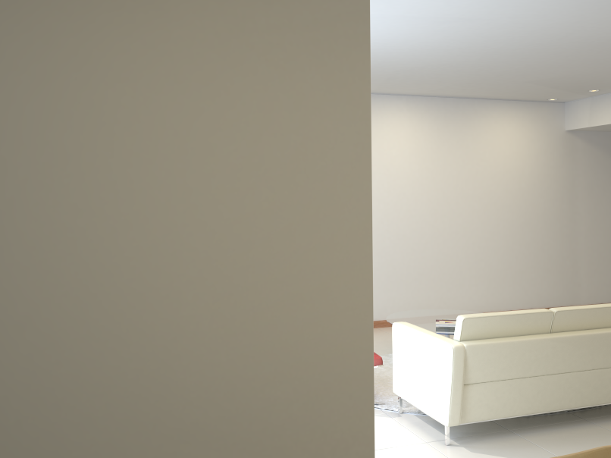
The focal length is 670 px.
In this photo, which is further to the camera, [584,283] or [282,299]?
[584,283]

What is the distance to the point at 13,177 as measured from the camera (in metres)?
2.36

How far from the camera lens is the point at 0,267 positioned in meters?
2.36

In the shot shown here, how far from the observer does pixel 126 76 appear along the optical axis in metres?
2.46

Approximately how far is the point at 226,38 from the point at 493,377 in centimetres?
333

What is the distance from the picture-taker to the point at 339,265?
2.75 m

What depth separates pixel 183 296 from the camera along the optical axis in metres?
2.56

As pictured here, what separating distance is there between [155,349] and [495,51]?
16.8ft

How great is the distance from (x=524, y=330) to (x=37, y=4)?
3957 mm

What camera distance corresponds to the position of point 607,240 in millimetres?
10365

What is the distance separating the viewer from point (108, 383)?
2488 millimetres

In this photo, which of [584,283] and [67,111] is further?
[584,283]

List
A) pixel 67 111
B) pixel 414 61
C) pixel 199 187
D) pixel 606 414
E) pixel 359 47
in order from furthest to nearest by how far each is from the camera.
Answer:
pixel 414 61 > pixel 606 414 > pixel 359 47 > pixel 199 187 > pixel 67 111

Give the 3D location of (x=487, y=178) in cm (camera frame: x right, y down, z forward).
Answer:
(264, -73, 966)

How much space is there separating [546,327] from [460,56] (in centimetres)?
300

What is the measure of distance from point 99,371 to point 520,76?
22.0ft

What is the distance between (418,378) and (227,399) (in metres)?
2.84

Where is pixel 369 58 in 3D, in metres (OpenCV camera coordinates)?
(0.27, -0.71, 2.75)

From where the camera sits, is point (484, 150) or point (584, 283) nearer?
point (484, 150)

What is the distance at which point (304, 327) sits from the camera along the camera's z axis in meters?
2.71

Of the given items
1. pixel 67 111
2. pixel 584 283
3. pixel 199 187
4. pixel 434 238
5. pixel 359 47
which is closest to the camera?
pixel 67 111

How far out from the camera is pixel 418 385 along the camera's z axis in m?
5.19

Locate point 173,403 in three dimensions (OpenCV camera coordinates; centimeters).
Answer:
(-49, 65, 256)
